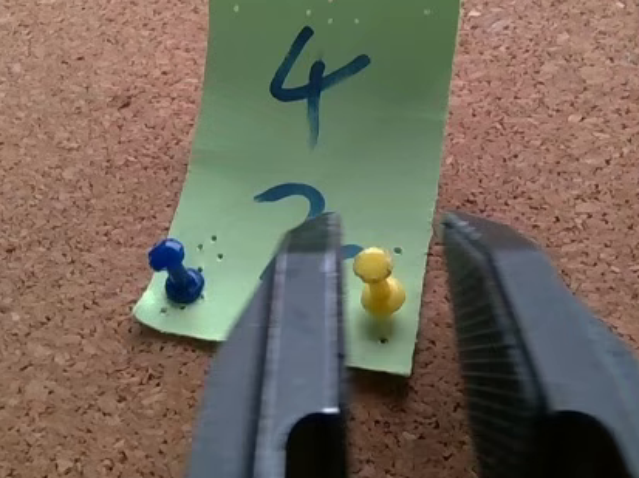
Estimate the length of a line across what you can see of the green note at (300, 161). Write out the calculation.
Actual size ≈ 5.3 cm
Edge pixels: (190, 145), (438, 181)
Size in the image = √((438 − 190)² + (181 − 145)²) = 251 px
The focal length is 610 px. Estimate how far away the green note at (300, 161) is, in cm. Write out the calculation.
Depth = focal length × actual size / size in the image = 610 × 5.3 / 251 = 12.9 cm
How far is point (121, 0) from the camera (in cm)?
17.1
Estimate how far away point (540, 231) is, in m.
0.113
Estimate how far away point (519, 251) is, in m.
0.080
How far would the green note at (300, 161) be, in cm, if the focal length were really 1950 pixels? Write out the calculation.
Depth = focal length × actual size / size in the image = 1950 × 5.3 / 251 = 41.2 cm
